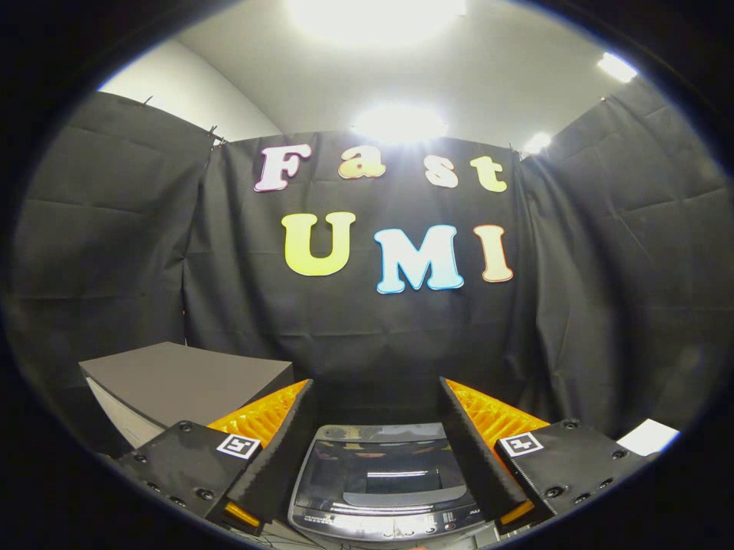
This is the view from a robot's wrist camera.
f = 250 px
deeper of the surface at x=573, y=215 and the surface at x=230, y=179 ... the surface at x=230, y=179
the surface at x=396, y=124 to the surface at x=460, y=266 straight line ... 225.3 cm
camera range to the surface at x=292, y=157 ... 112.8 cm
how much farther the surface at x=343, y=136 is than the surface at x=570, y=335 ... 47.6 cm
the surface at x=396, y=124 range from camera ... 227.8 cm
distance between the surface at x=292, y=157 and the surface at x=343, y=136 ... 31.3 cm
